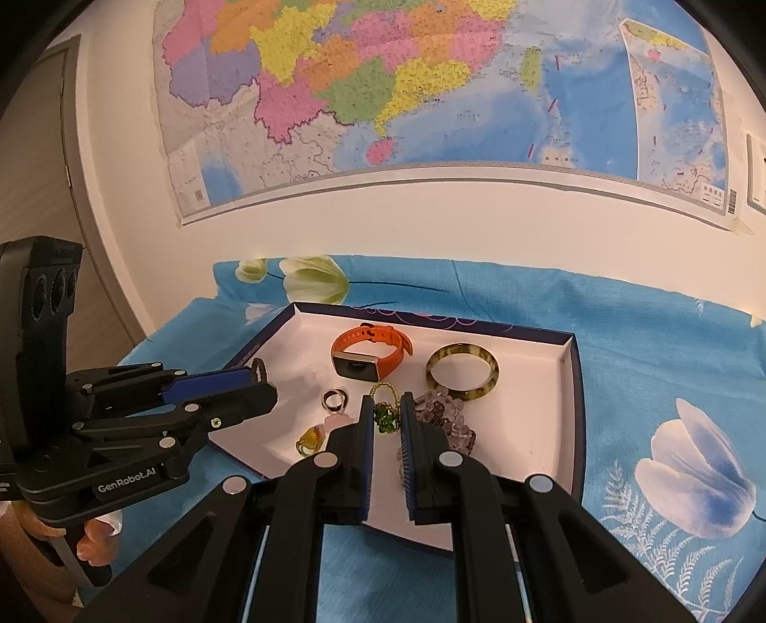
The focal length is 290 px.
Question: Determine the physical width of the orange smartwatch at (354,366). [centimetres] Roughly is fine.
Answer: 7 centimetres

